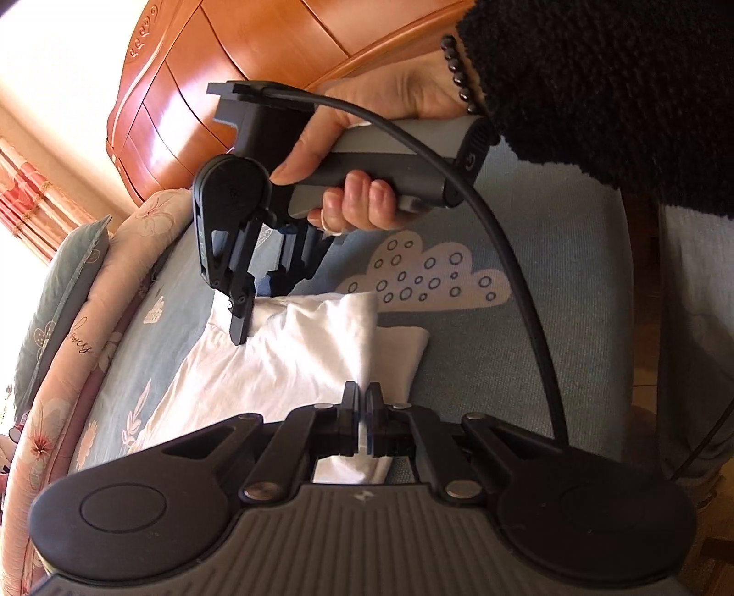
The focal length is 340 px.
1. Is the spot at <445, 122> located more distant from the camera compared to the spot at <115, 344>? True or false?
false
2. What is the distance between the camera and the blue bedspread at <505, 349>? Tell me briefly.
15.5 centimeters or so.
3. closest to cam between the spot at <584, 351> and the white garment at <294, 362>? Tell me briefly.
Pretty sure it's the spot at <584, 351>.
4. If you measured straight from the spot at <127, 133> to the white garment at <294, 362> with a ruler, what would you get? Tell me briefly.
The distance is about 149.6 centimeters.
